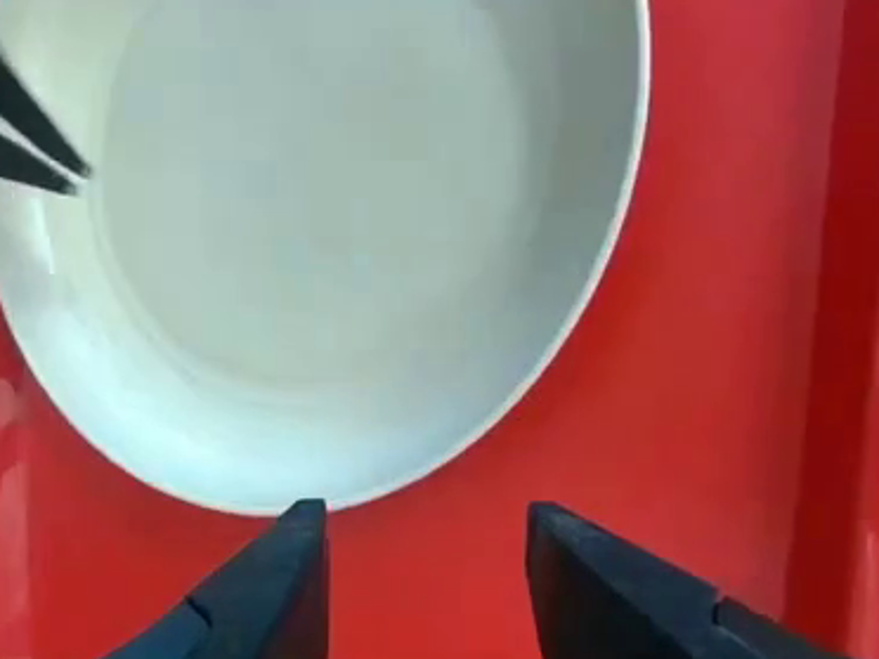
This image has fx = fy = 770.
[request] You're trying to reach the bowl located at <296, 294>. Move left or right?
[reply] left
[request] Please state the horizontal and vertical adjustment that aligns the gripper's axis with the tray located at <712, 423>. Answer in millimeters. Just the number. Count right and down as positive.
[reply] +88, +29
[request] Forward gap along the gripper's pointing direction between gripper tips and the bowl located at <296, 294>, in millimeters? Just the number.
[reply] 176
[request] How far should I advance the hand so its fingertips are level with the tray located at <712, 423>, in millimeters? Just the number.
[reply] 108
